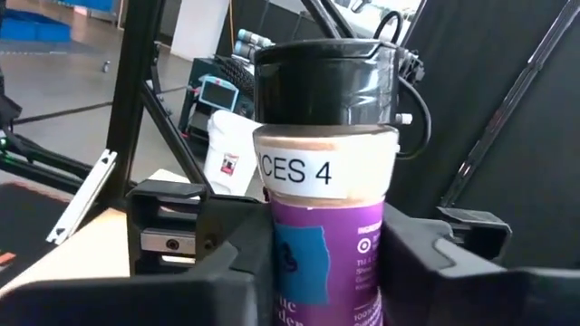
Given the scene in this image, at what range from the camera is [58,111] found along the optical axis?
2.259 meters

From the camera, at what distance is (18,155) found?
20.29 inches

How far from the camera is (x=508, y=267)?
3.704 feet

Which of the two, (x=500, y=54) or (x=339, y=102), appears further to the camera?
(x=500, y=54)

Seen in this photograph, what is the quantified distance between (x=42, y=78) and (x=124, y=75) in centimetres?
313.8

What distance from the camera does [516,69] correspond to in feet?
3.351

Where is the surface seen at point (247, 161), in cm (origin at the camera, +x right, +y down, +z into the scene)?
(-32.6, -2.2, 215.4)

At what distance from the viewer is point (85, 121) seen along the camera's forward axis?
228.4 cm

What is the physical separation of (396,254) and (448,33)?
1.384 metres

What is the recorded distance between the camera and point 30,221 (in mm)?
423

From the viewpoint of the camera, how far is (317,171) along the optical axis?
73mm

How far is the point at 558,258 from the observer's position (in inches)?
43.87

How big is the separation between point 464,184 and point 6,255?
1.277 meters

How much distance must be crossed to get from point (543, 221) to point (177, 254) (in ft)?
4.540

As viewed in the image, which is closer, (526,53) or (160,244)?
(160,244)

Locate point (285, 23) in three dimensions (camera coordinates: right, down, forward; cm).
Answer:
(-11.4, -214.3, 446.2)

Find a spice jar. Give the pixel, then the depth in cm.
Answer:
(327, 181), 7.3 cm

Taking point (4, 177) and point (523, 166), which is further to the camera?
point (523, 166)
